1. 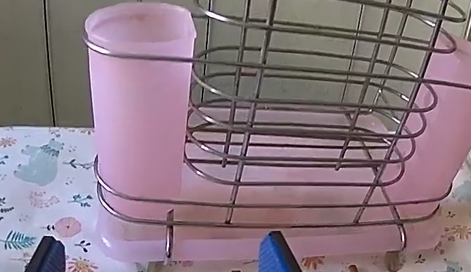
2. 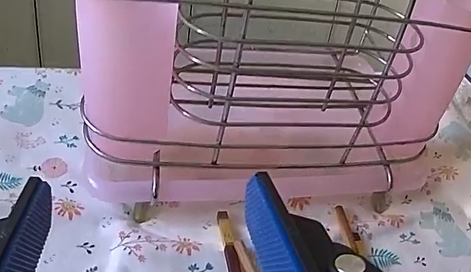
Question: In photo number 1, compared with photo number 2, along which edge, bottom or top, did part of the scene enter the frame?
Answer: top

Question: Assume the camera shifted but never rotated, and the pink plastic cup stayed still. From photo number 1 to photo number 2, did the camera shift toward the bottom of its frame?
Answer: yes

